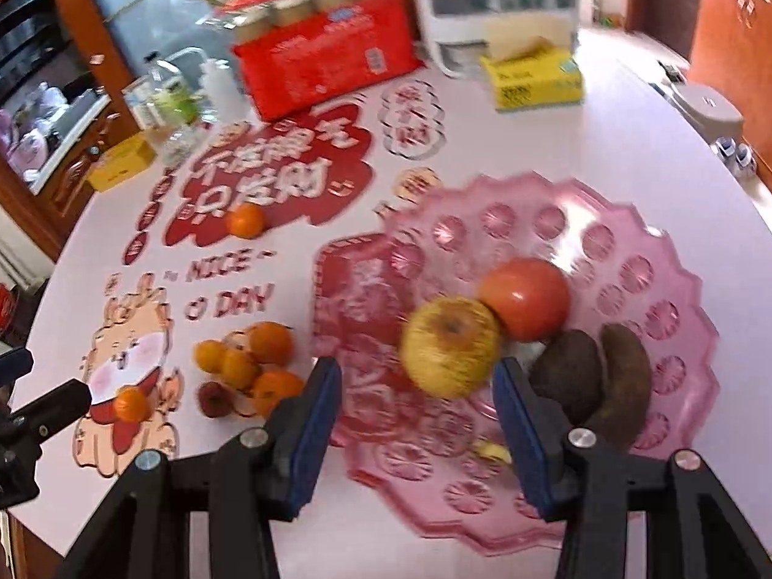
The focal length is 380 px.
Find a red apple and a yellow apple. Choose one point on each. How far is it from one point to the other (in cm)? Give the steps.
Red apple: pixel (528, 296), depth ≈ 24.7 cm
Yellow apple: pixel (451, 345), depth ≈ 23.2 cm
Offset across the image ≈ 6.1 cm
Depth offset = 24.7 − 23.2 = 1.5 cm
Total distance = √(offset across the image² + depth offset²) = √(6.1² + 1.5²) = 6.3 cm
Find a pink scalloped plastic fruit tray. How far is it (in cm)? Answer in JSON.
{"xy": [647, 275], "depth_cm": 25.2}
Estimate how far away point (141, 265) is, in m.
0.43
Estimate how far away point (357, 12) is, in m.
0.48
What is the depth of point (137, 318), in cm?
37.8
